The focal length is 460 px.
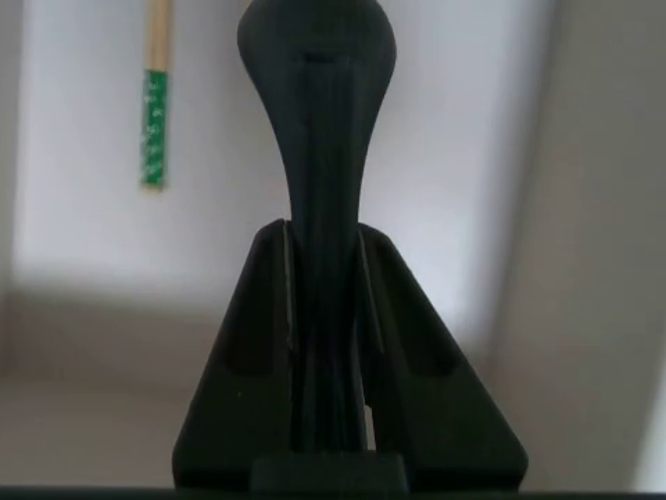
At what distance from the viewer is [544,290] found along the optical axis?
0.908 feet

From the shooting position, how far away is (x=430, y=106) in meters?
0.29

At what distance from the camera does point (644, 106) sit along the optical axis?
21.2cm

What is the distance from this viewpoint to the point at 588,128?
250 mm

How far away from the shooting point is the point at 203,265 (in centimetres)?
29.2

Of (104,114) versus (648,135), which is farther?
(104,114)

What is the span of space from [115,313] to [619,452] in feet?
0.94

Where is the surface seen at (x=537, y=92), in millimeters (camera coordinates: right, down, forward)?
(125, -97, 291)

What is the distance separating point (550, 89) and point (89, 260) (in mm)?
309

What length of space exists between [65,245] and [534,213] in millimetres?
300

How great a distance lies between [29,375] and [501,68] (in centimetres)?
36.4

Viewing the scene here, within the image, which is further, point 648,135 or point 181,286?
point 181,286

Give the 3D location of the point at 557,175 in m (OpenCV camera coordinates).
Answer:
(0.128, -0.043, 0.275)

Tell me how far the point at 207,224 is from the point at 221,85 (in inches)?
3.42

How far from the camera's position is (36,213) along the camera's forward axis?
0.27 meters

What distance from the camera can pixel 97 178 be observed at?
27.7 cm

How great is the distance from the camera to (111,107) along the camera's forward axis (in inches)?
10.62

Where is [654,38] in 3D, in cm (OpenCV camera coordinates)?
(13.7, -9.1, 20.8)

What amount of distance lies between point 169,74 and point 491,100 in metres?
0.20

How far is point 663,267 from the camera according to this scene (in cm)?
19.5
